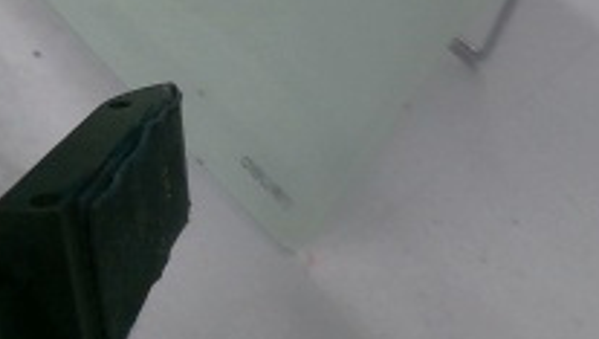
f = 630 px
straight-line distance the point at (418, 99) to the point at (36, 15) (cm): 15
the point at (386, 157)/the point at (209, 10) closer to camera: point at (209, 10)
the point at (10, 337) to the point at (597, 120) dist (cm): 27
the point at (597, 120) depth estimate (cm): 28
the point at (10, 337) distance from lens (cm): 7
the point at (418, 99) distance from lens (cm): 26
